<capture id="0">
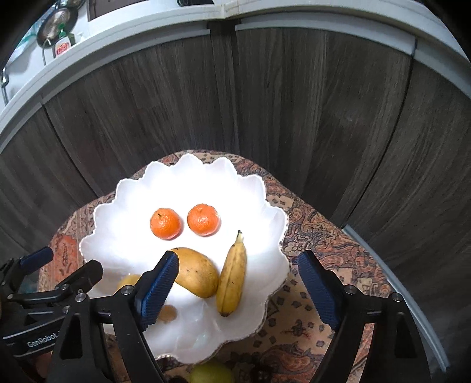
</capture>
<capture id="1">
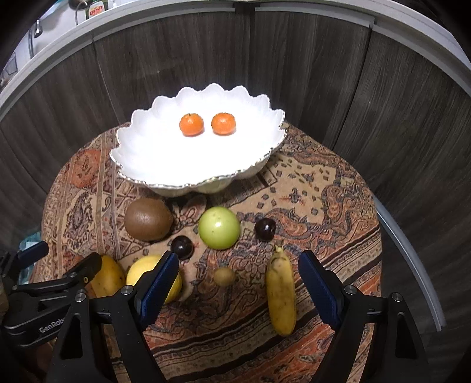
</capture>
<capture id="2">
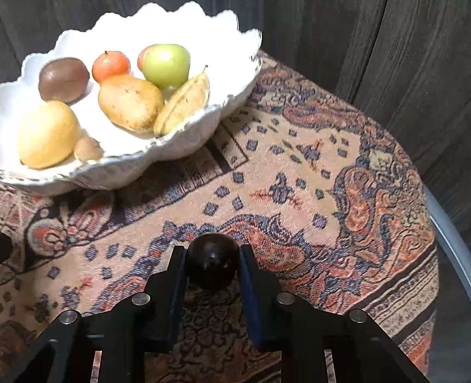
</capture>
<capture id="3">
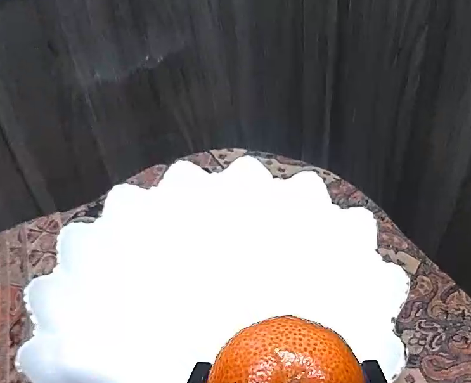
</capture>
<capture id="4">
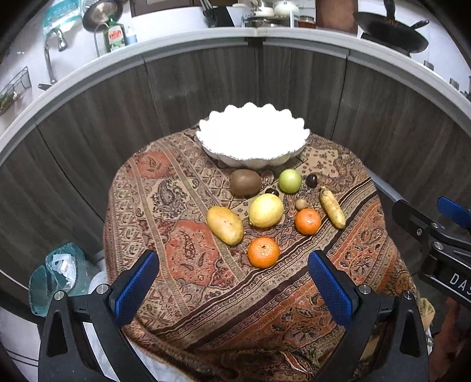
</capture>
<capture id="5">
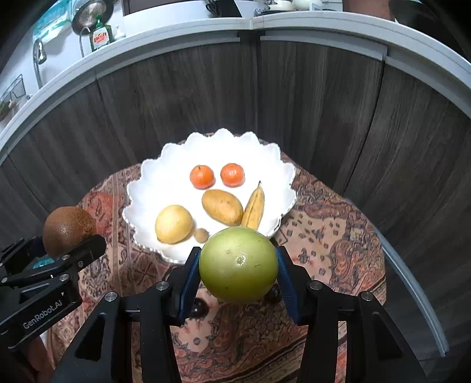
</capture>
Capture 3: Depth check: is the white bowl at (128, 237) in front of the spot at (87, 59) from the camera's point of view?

Yes.

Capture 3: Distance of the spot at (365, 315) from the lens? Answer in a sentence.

I'd estimate 259 mm.

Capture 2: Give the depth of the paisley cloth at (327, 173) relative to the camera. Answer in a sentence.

It's 190 mm away.

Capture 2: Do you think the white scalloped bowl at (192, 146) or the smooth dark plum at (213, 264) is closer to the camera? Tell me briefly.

Closer: the smooth dark plum

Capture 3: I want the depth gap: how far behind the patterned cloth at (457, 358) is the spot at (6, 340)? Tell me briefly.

Something like 64 mm.

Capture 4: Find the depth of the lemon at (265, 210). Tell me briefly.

284 mm, roughly.

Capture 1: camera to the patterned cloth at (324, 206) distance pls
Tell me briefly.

About 245 mm from the camera.

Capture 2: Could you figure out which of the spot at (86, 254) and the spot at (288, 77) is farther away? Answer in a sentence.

I'd go with the spot at (288, 77).

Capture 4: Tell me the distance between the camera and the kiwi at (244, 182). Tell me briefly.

About 338 mm.

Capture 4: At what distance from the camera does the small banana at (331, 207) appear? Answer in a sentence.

It's about 305 mm away.

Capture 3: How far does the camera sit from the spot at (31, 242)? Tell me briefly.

Somewhere near 418 mm.

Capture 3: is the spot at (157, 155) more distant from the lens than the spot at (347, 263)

Yes.

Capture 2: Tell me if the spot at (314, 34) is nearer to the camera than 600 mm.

Yes.

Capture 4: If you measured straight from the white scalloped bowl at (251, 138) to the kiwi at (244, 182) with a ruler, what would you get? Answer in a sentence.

They're about 214 mm apart.

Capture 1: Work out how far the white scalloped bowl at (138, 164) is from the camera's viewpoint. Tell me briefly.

Roughly 262 mm from the viewpoint.

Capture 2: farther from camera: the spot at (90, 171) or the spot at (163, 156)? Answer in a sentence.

The farther one is the spot at (163, 156).

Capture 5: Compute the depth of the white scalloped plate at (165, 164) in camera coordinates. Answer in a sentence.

It's about 349 mm away.

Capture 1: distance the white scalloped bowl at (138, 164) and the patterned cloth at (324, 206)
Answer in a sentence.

I'd say 296 mm.

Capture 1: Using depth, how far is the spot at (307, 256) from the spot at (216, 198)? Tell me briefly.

About 176 mm apart.

